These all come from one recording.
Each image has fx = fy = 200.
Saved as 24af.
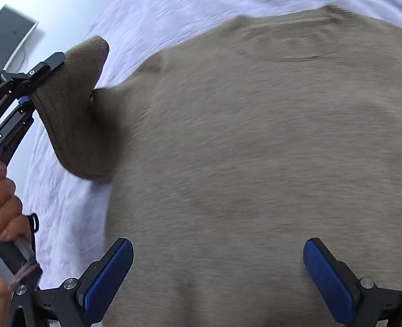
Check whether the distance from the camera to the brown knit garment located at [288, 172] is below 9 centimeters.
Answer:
No
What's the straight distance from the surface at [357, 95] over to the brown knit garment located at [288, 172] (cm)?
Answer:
~8.1 centimeters
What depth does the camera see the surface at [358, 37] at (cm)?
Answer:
~12.4 centimeters
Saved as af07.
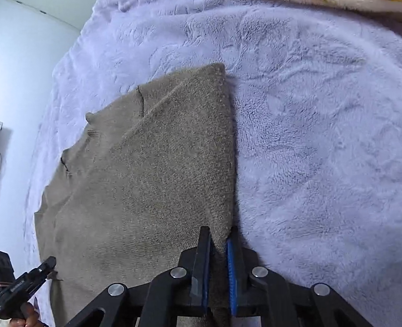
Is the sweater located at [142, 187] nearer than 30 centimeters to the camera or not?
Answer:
Yes
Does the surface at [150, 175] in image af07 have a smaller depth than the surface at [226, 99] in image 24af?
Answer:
Yes
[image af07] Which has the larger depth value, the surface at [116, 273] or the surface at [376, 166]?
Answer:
The surface at [116, 273]
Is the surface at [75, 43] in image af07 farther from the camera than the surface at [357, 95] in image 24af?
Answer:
Yes
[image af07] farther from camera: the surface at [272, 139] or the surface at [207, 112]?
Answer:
The surface at [207, 112]
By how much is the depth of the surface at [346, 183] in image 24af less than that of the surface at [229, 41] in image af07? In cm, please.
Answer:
2.9 centimeters
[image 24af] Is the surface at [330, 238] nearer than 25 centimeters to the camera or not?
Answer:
Yes
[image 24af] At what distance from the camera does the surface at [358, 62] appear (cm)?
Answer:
~12.1 centimeters
